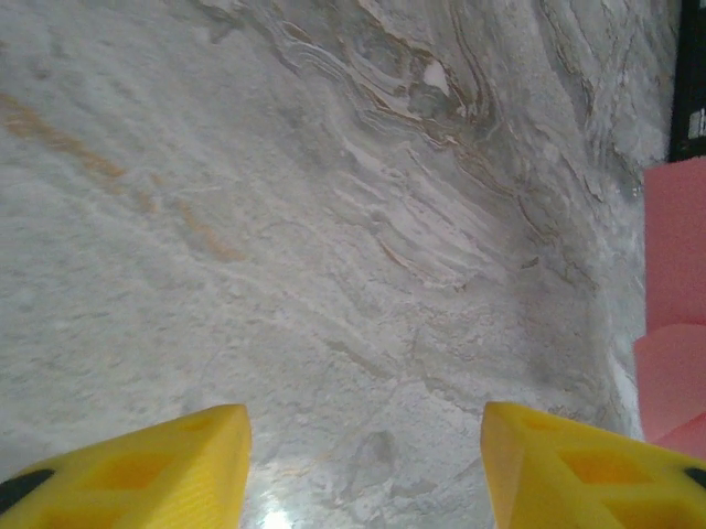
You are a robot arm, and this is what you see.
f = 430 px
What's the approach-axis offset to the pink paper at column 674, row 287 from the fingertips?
16.4 centimeters.
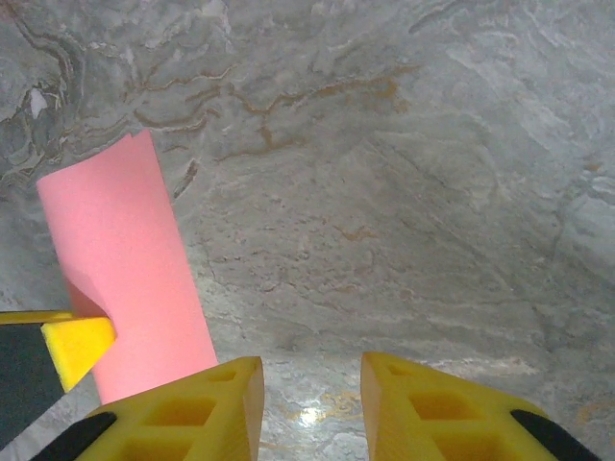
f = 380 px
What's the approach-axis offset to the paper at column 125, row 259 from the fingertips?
11.3 centimeters.
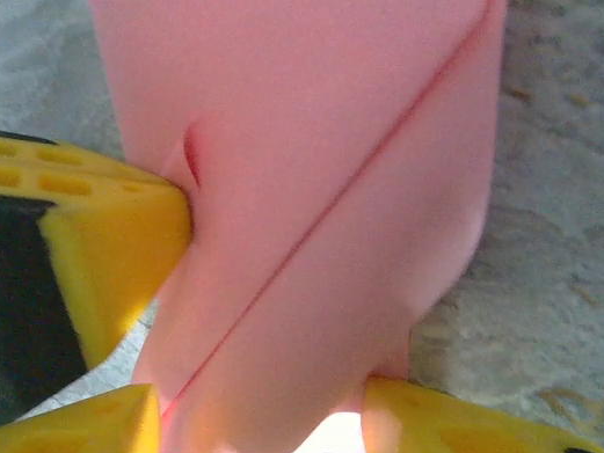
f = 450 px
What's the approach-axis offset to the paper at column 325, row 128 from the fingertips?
1.3 centimeters.
